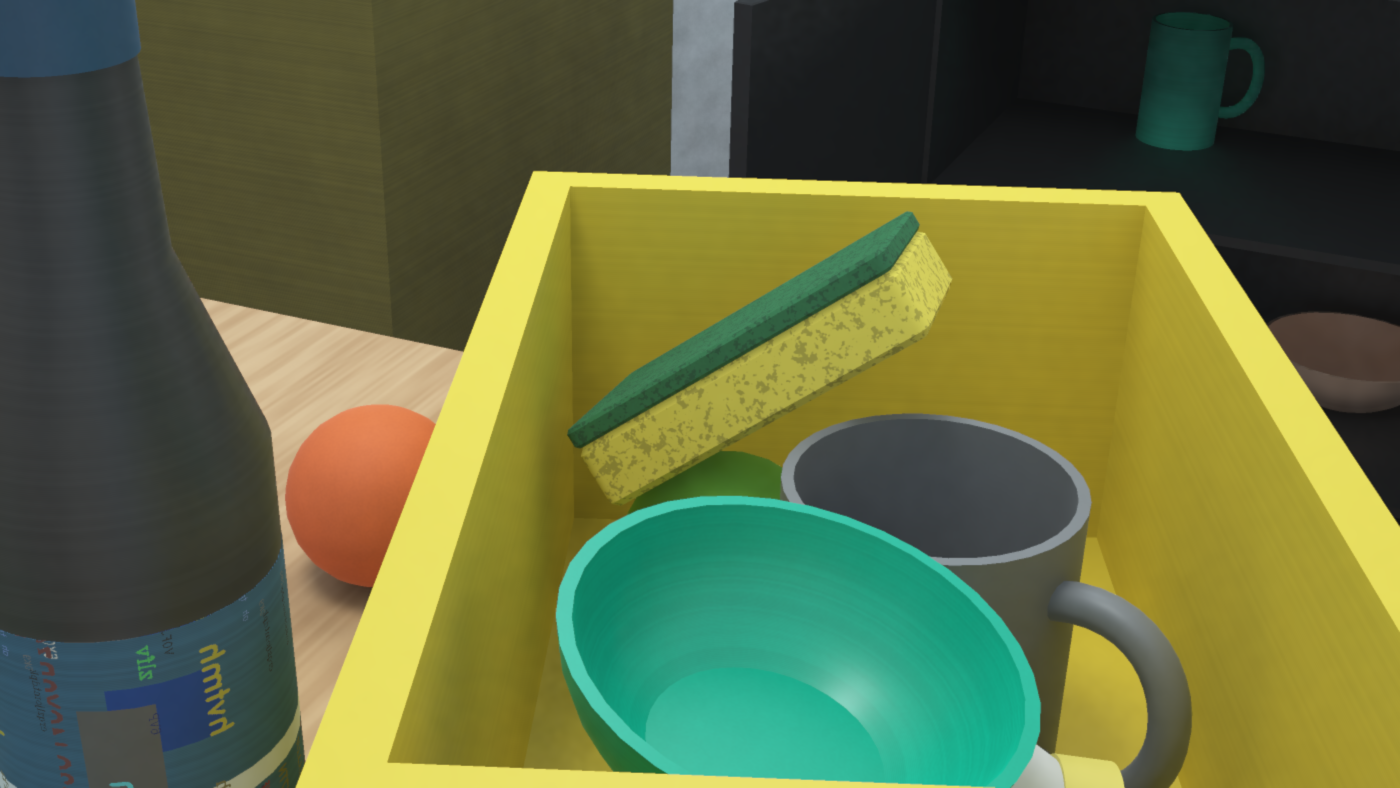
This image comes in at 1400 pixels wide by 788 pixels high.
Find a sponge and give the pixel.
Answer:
(765, 360)

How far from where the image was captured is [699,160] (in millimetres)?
3184

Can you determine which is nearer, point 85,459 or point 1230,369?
point 85,459

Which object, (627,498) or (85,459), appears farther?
(627,498)

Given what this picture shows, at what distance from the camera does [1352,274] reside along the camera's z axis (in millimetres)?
1544

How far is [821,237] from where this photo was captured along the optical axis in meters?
0.514

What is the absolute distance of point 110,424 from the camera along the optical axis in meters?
0.289

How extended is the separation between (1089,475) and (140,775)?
1.091 feet

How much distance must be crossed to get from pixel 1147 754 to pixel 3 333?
0.855 ft

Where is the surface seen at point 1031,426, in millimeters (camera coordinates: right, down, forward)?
(107, 10, 541)

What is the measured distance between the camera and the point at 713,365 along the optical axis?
1.431 ft

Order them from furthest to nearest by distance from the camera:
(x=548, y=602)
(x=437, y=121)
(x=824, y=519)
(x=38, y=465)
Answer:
(x=437, y=121)
(x=548, y=602)
(x=824, y=519)
(x=38, y=465)

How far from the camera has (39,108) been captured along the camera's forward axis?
27.2 centimetres

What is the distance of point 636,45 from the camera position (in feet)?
5.746

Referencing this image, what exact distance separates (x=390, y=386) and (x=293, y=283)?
803 millimetres

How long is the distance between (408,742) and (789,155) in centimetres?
92.6

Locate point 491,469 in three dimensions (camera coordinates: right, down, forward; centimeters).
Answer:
(-4.6, 1.7, 36.6)

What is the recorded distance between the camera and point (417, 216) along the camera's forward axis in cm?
140.2
